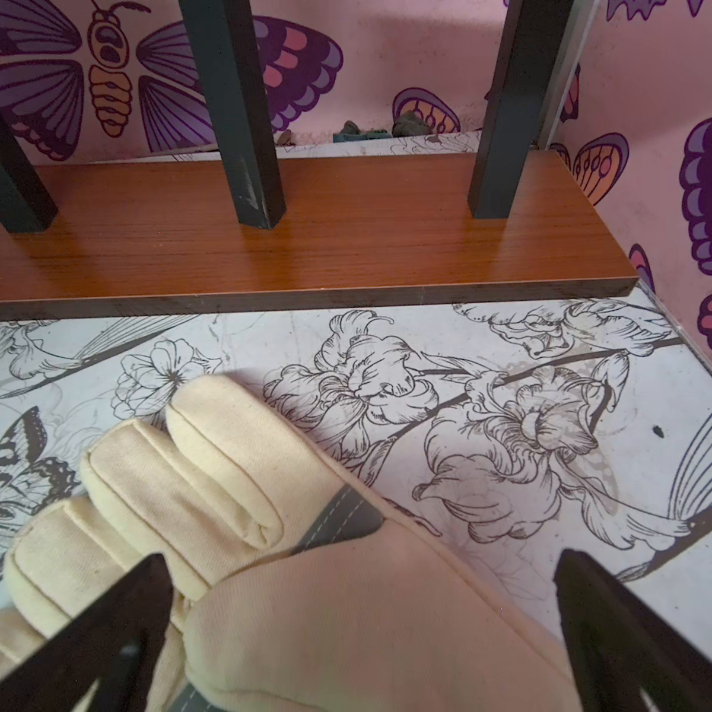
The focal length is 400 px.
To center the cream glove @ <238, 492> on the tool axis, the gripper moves 0.054 m to the left and 0.035 m down.
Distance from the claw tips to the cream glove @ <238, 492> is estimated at 0.087 m.
